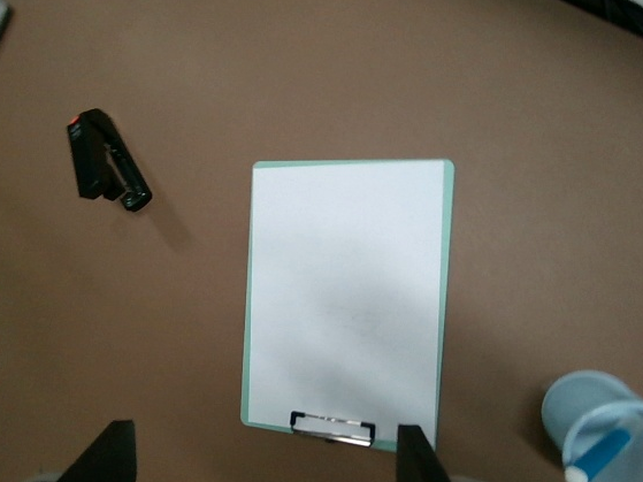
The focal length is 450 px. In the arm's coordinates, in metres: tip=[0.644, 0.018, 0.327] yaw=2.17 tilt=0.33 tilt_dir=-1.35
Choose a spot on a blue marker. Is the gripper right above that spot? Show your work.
Blue marker: pixel (579, 474)
Where the gripper would land: (379, 327)
Gap right in the picture ≈ 0.158 m
Gap up in the picture ≈ -0.092 m
Picture right, in the arm's axes = (cos(yaw), sin(yaw)) = (cos(2.17), sin(2.17)) = (-0.564, 0.826)
Picture up, in the arm's axes = (-sin(yaw), cos(yaw)) = (-0.826, -0.564)
Move = gap right × picture right + gap up × picture up = 0.158 × (-0.564, 0.826) + (-0.092) × (-0.826, -0.564) = (-0.013, 0.182) m
Goal = tip + move = (0.644, 0.018) + (-0.013, 0.182) = (0.631, 0.200) m
Length of the move = √((-0.013)² + 0.182²) = 0.182 m
Lined up (within 0.02 m)? 0.182 ≥ 0.02, so no
